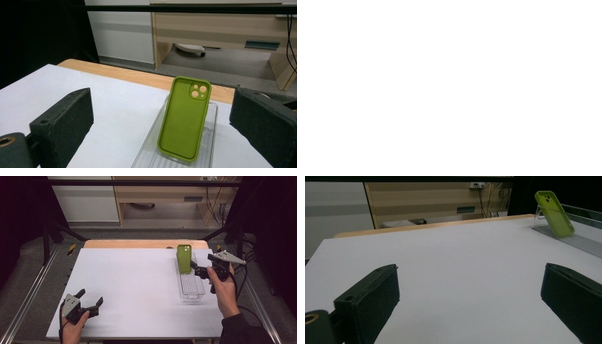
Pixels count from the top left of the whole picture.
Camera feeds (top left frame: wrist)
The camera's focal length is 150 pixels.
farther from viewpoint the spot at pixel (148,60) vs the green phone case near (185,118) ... the spot at pixel (148,60)
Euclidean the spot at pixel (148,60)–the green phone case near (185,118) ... 145.4 centimeters
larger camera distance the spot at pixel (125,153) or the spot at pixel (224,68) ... the spot at pixel (224,68)
